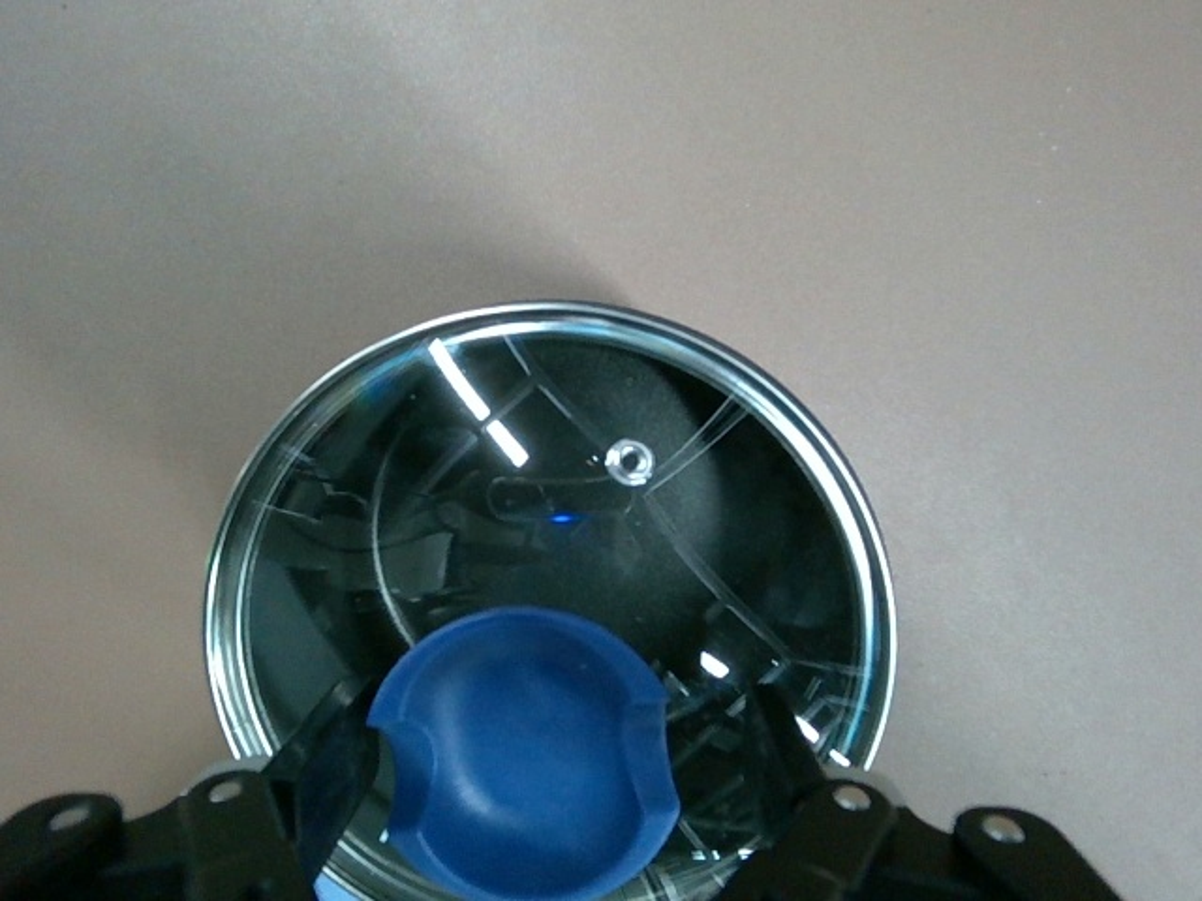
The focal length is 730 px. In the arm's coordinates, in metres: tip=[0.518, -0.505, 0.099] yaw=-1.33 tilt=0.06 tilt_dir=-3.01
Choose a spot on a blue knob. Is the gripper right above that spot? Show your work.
Blue knob: pixel (528, 753)
Going straight down, the gripper lands at: (561, 733)
Error right in the picture ≈ -0.004 m
Error up in the picture ≈ 0.008 m (measured in the arm's xy plane; from this camera angle, the point appears below the landing spot)
Picture right, in the arm's axes = (cos(yaw), sin(yaw)) = (cos(-1.33), sin(-1.33)) = (0.238, -0.971)
Picture up, in the arm's axes = (-sin(yaw), cos(yaw)) = (0.971, 0.238)
Move = error right × picture right + error up × picture up = -0.004 × (0.238, -0.971) + 0.008 × (0.971, 0.238) = (0.007, 0.006) m
Target = tip + move = (0.518, -0.505) + (0.007, 0.006) = (0.525, -0.499) m
Distance to move = √(0.007² + 0.006²) = 0.009 m
Lined up (within 0.02 m)? 0.009 < 0.02, so yes
